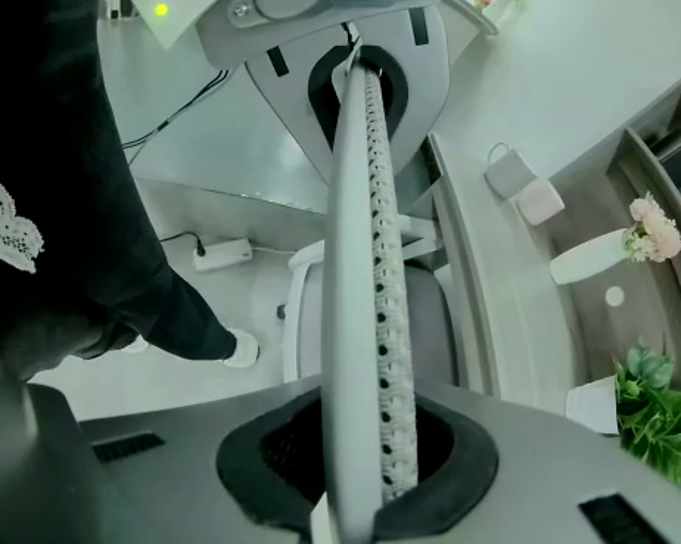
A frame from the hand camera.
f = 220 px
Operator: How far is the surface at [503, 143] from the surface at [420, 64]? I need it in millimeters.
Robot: Best guess: 917 millimeters.
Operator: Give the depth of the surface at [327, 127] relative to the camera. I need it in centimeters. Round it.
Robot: Estimated at 11 centimeters.
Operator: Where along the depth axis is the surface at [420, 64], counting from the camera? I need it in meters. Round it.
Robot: It's about 0.07 meters away.
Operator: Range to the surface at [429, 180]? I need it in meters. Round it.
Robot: Looks like 1.06 meters.
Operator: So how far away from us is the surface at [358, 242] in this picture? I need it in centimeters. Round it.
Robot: Around 7 centimeters.
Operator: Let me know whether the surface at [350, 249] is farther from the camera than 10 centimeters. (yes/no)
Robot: No.
